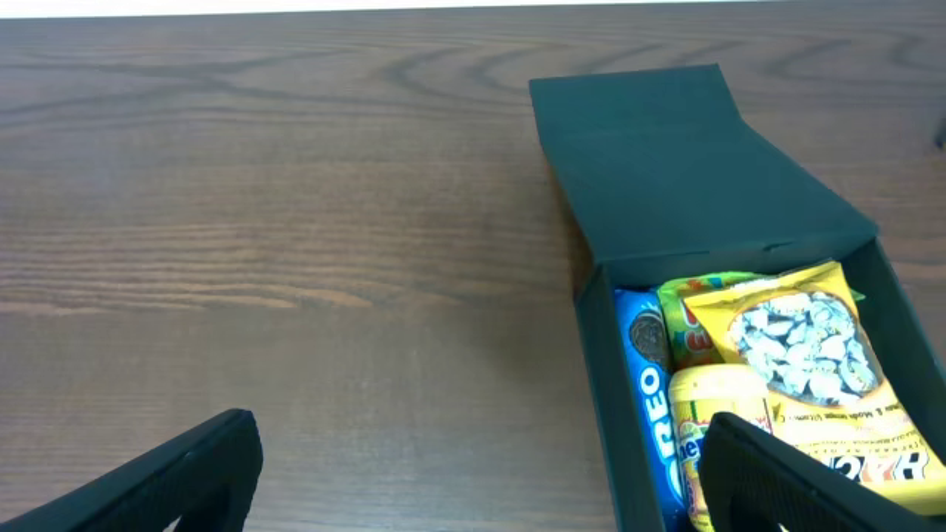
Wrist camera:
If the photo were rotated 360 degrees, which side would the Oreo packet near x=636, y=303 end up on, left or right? right
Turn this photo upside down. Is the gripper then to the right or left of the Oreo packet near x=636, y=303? right
